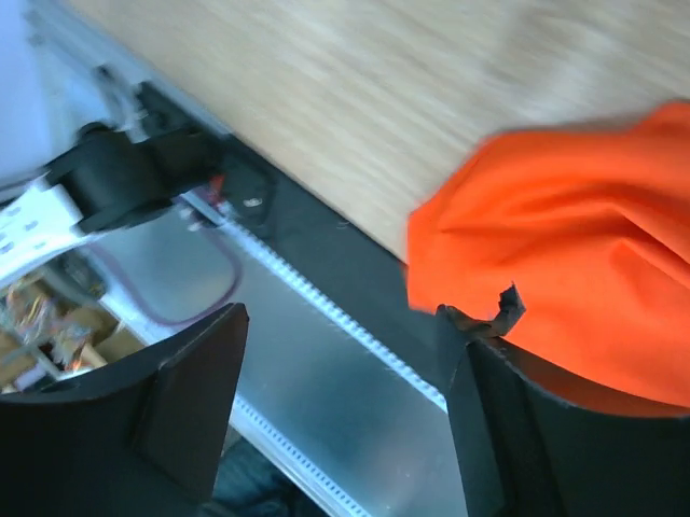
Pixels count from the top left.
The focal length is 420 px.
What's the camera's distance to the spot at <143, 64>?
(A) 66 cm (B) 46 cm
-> B
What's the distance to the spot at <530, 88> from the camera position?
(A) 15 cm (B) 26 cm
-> B
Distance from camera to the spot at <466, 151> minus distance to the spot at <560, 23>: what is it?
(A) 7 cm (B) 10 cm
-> A
